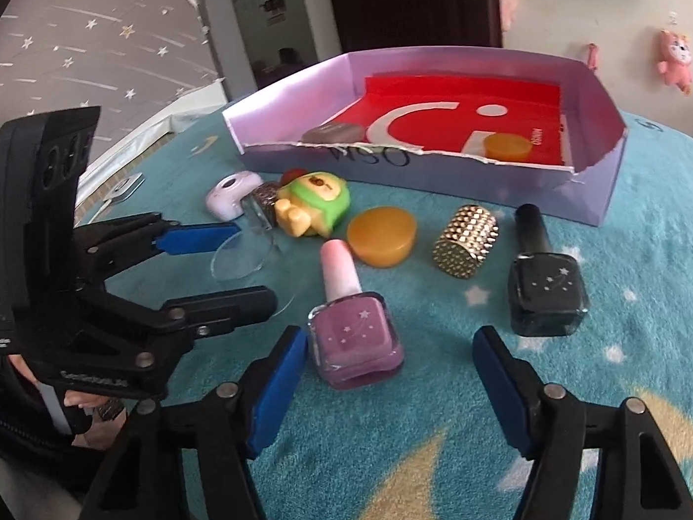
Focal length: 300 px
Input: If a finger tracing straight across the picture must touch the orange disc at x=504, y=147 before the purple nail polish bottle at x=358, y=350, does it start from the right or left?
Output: right
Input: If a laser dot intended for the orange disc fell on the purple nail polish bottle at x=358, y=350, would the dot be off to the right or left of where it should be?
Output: left
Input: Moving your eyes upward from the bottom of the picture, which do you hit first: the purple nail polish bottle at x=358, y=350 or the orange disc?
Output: the purple nail polish bottle
